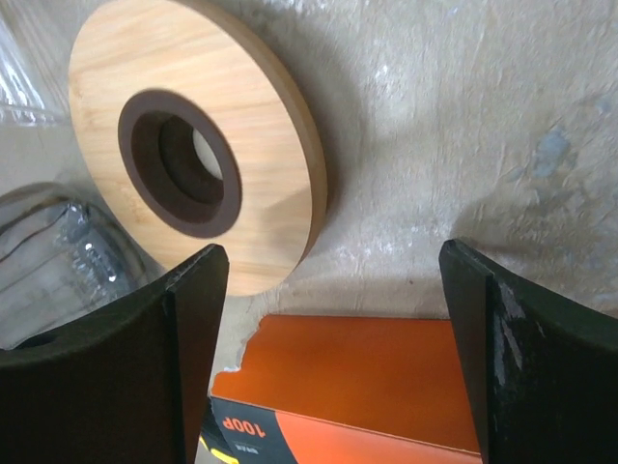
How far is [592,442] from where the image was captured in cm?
5.7

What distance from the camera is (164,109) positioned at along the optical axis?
0.154 metres

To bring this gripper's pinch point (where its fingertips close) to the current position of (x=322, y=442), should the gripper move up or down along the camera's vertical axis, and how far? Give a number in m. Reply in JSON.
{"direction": "down", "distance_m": 0.041}

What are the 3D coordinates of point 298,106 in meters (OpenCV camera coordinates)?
(-0.003, -0.040, 0.134)

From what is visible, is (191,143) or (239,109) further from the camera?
(191,143)

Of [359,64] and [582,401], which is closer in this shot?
[582,401]

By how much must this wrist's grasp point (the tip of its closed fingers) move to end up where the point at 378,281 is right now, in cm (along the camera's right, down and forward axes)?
(2.3, -0.8, 2.7)

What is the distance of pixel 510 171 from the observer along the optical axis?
129mm

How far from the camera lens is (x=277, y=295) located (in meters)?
0.210

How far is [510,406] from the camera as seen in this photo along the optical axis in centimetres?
8.4

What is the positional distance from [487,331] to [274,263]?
0.285ft

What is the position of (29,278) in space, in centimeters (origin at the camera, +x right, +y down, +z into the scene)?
(-13.6, 2.3, 21.1)

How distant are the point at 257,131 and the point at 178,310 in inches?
2.51

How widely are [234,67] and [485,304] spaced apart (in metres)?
0.101

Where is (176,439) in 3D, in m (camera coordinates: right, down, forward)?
(-0.030, 0.048, 0.097)

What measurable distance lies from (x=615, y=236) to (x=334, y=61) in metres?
0.105

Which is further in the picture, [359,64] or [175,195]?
[175,195]

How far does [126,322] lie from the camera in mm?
83

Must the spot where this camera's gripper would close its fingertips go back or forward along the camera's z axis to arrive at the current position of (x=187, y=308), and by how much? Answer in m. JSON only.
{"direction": "back", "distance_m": 0.036}

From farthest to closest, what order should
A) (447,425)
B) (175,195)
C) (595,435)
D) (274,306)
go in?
1. (274,306)
2. (175,195)
3. (447,425)
4. (595,435)

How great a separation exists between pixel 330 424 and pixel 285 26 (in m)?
0.133

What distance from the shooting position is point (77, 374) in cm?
6.5

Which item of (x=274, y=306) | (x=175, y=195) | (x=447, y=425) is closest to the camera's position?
(x=447, y=425)

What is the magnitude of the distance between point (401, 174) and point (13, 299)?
19.2 cm

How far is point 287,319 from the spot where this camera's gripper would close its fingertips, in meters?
0.060

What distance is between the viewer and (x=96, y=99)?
17.3cm

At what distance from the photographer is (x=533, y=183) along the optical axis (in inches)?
4.98
